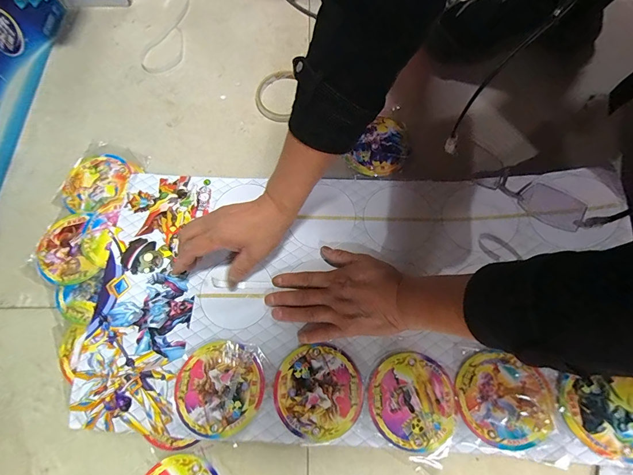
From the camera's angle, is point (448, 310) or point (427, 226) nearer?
point (448, 310)

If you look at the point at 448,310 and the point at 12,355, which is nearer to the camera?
the point at 448,310

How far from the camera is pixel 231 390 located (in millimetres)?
374

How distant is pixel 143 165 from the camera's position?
0.481 metres

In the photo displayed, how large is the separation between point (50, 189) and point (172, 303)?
0.257 meters

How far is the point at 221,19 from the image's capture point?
1.900ft

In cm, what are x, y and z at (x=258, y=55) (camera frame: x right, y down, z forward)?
(-9.4, -29.5, 54.8)

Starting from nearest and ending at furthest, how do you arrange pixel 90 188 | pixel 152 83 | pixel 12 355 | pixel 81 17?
pixel 12 355 → pixel 90 188 → pixel 152 83 → pixel 81 17

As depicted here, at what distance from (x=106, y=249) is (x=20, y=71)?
1.116ft

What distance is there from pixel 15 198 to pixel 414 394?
59.1cm

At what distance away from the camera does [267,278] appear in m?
0.423

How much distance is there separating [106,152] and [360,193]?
371 mm

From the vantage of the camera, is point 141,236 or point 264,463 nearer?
point 264,463

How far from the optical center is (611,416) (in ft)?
1.123

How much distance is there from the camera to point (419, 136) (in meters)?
0.481

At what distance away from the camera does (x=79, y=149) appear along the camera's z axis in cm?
49.6

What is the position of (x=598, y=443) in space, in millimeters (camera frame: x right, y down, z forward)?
(283, 206, 338)

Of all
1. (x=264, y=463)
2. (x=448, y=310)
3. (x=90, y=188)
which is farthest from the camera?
(x=90, y=188)

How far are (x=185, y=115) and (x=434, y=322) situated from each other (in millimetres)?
452

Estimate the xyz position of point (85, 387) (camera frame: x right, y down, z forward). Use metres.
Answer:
(-0.257, 0.167, 0.376)

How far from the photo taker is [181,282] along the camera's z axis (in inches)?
16.64

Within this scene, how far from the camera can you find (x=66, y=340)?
405 millimetres

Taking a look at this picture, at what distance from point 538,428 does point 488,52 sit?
0.515m
